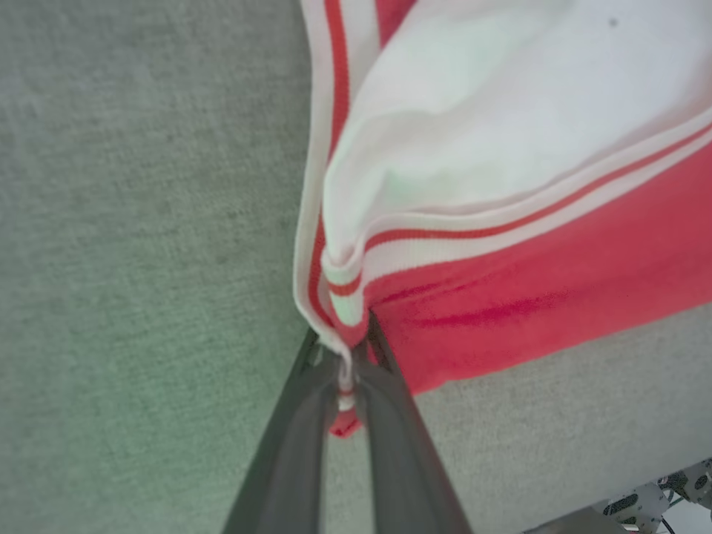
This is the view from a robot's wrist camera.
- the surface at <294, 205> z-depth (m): 0.098
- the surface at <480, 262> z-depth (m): 0.109
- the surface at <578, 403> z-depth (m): 0.140
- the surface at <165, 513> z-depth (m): 0.123
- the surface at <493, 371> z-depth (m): 0.122
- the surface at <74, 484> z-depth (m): 0.114
